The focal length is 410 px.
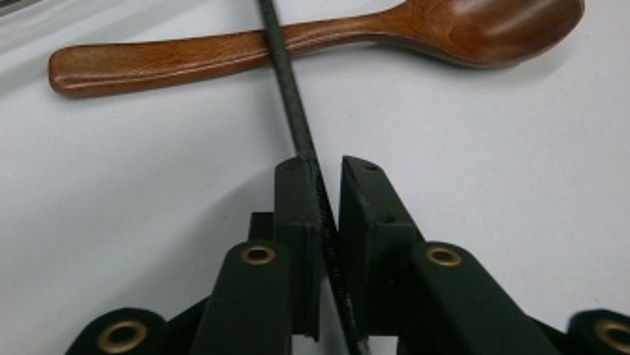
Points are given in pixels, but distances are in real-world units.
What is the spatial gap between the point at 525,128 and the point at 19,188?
0.161 m

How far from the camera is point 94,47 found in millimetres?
119

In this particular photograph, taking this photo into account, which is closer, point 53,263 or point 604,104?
point 53,263

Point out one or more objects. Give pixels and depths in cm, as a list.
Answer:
- thin black chopstick (286, 81): 13.0 cm
- wooden spoon (324, 29): 13.6 cm

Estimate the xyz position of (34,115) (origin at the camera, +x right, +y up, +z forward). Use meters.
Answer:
(-0.083, 0.018, 0.115)

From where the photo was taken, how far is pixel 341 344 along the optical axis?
3.91 inches

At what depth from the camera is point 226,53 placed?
12.9 centimetres

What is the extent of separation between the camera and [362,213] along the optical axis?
0.080 meters

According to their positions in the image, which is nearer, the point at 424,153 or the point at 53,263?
the point at 53,263

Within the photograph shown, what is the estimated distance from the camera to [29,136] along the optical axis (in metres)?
0.112

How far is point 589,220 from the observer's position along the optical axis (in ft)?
0.447

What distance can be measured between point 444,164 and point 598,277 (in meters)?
0.055

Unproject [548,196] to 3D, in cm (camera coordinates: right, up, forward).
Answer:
(7.6, -0.6, 13.7)

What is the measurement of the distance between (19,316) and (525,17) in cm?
18.0

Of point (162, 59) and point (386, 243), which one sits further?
point (162, 59)

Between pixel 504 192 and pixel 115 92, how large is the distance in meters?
0.127

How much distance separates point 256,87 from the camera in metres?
0.134

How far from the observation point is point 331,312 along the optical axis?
3.61 inches
